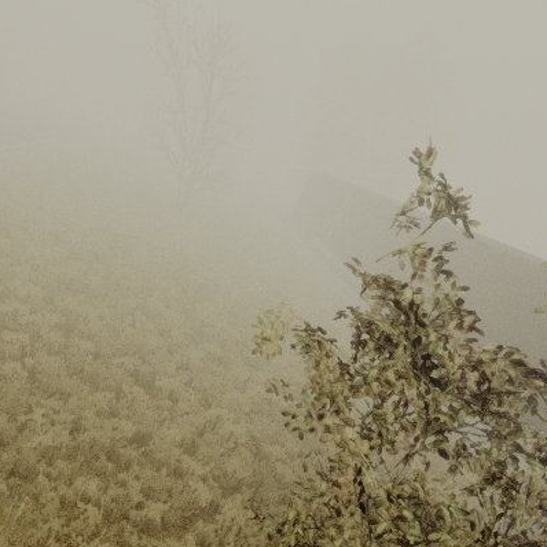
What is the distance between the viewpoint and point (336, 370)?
379 centimetres

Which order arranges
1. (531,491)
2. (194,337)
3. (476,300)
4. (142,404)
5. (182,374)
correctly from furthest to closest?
1. (476,300)
2. (194,337)
3. (182,374)
4. (142,404)
5. (531,491)

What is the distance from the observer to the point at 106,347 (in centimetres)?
909

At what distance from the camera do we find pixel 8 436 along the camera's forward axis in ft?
19.4

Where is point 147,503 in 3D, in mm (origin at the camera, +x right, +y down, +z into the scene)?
(-1854, 3410, 5917)

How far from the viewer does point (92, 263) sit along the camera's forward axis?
14.2 m

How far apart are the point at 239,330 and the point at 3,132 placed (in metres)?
23.1

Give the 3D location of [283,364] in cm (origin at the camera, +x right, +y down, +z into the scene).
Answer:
(27, 275, 1294)

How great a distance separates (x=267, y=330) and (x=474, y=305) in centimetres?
1311

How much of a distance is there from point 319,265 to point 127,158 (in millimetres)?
20842

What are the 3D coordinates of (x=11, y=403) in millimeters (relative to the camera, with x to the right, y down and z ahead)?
(-4408, 2167, 6657)

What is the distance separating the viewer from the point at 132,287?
13.3 metres

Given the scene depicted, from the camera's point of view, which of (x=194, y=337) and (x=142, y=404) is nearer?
(x=142, y=404)

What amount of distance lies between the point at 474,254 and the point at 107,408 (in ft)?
45.8

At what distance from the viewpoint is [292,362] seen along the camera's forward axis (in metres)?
13.6

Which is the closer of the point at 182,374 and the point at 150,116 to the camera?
the point at 182,374

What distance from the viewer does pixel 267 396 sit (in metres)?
10.5

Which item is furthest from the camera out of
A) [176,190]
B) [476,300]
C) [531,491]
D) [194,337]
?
[176,190]
